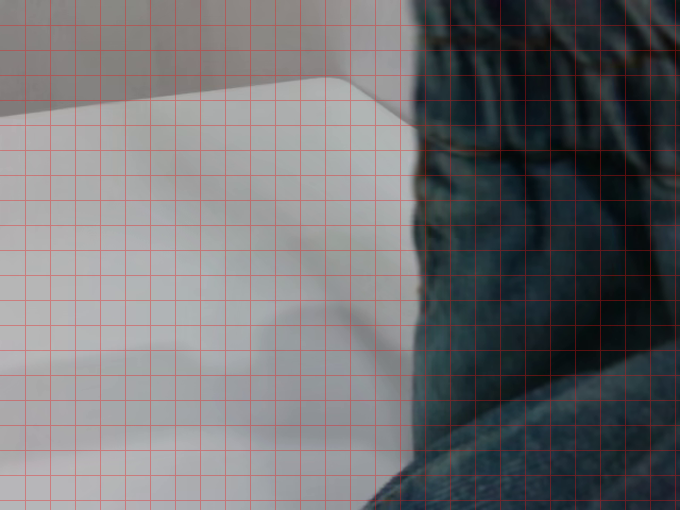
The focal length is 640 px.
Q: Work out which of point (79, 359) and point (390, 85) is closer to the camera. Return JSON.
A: {"answer": "point (79, 359)"}
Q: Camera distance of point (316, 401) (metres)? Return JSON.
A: {"answer_m": 0.325}
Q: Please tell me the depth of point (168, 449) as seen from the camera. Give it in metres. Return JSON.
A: {"answer_m": 0.299}
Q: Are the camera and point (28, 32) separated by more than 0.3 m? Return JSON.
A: {"answer": true}
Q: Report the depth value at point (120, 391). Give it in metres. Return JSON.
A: {"answer_m": 0.327}
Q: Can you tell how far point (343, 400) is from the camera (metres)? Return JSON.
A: {"answer_m": 0.327}
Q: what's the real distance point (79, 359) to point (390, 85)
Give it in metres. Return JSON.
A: {"answer_m": 0.400}
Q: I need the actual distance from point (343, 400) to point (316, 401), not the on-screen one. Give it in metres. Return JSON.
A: {"answer_m": 0.014}
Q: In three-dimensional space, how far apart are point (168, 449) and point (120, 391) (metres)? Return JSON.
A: {"answer_m": 0.047}
